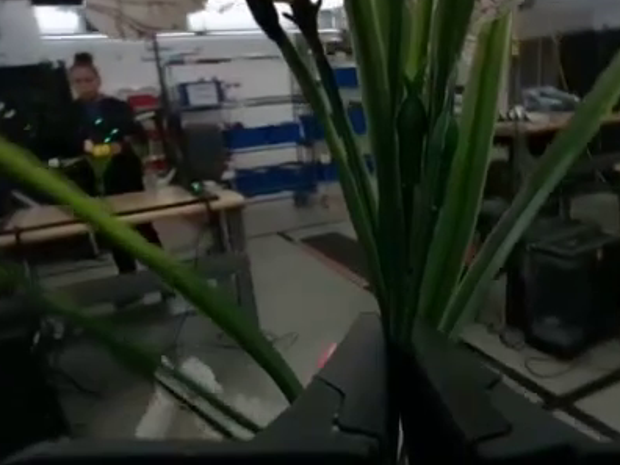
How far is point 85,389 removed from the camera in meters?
2.481

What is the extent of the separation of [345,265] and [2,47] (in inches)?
109.25

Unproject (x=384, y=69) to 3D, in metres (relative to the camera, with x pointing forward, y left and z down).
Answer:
(0.103, -0.015, -0.033)

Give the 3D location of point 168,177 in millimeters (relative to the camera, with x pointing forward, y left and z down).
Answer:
(3020, 811, -313)

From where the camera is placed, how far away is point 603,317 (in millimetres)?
2383

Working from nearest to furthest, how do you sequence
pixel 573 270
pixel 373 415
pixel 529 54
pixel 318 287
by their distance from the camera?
pixel 373 415 < pixel 573 270 < pixel 318 287 < pixel 529 54

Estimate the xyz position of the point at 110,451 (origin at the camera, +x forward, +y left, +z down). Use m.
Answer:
(0.035, 0.014, 0.015)

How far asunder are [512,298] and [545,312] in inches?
9.04

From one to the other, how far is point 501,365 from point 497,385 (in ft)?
8.285

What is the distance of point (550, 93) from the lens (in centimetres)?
423.2

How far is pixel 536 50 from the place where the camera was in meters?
4.210

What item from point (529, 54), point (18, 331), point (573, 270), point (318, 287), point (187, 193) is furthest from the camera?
point (529, 54)

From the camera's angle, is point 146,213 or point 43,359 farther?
point 146,213

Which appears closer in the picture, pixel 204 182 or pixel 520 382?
pixel 520 382

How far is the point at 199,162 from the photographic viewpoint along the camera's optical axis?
3.047 m

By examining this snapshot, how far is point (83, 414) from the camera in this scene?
228.8 centimetres

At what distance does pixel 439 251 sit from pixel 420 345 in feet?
0.091

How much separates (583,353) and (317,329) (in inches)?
55.75

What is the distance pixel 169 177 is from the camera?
3021 mm

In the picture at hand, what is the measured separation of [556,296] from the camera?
235.1cm

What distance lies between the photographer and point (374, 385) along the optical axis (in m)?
0.071

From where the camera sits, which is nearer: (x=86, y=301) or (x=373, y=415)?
(x=373, y=415)

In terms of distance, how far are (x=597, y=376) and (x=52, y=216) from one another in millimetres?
2623
